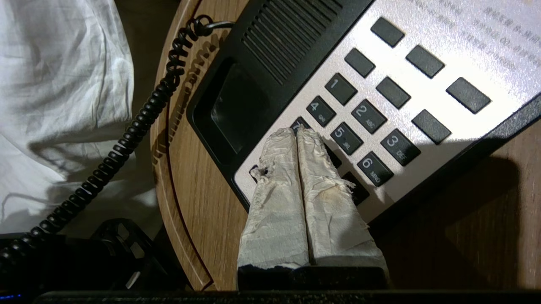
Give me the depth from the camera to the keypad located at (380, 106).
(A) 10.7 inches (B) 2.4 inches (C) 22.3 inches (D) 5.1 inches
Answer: D
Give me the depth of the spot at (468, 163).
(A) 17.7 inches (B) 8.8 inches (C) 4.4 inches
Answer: C
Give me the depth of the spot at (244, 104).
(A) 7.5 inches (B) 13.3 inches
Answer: A
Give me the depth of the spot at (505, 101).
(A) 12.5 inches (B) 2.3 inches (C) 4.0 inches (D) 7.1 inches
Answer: C
